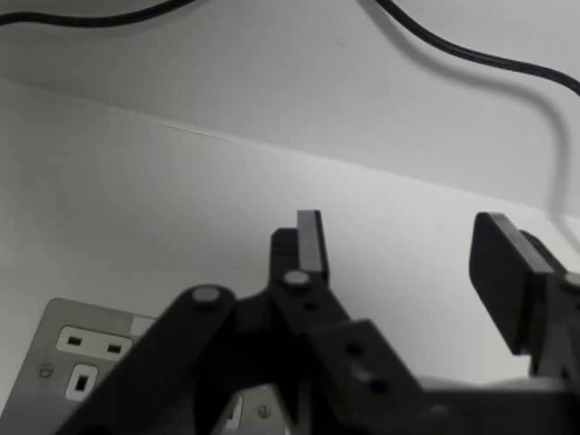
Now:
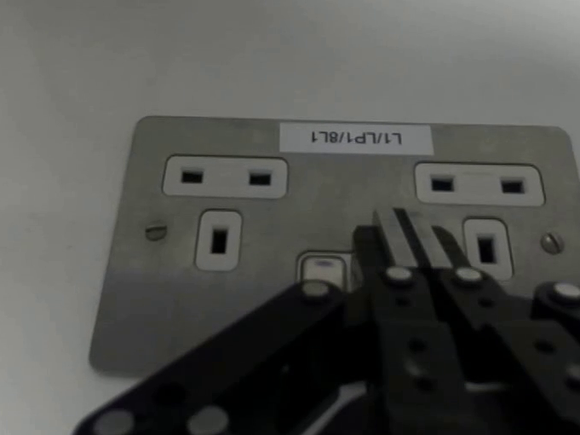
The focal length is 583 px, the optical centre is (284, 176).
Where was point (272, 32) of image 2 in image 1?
[144, 256]
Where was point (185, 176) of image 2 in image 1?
[70, 339]
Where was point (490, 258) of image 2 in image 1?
[231, 415]
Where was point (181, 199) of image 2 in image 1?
[65, 354]
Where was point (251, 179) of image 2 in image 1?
[109, 348]
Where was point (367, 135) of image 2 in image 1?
hidden
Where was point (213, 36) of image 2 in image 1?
[108, 252]
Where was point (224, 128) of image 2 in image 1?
[101, 313]
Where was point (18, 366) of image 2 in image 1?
out of view
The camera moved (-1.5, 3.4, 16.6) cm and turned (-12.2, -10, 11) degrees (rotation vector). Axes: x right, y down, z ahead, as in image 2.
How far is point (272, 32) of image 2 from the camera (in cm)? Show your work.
Match in image 1: (144, 256)
Lens distortion: small
Corrected for the turn = (144, 256) rotated by (12.2, 10, -11) degrees = (254, 146)
Disparity in y = 146 - 32 = 114 px
Pixels from centre = 146 - 176 = -30 px
Depth = (focal length · move down - pixels from centre · move ahead) / disparity = (583 · 3.4 - (-30) · 16.6) / 114 = (1982.2 - (-498)) / 114 = 2480.2 / 114 = 21.8 cm
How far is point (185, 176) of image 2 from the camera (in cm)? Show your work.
Match in image 1: (70, 339)
Lens distortion: small
Corrected for the turn = (70, 339) rotated by (12.2, 10, -11) degrees = (206, 232)
Disparity in y = 232 - 176 = 56 px
Pixels from centre = 232 - 176 = 56 px
Depth = (focal length · move down - pixels from centre · move ahead) / disparity = (583 · 3.4 - 56 · 16.6) / 56 = (1982.2 - 929.6) / 56 = 1052.6 / 56 = 18.8 cm
